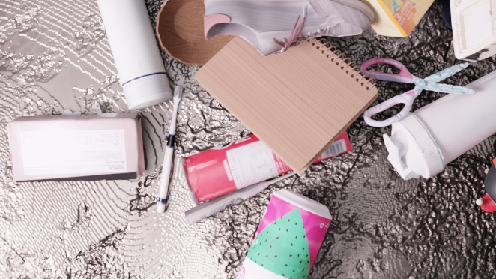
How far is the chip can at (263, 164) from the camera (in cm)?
96.6
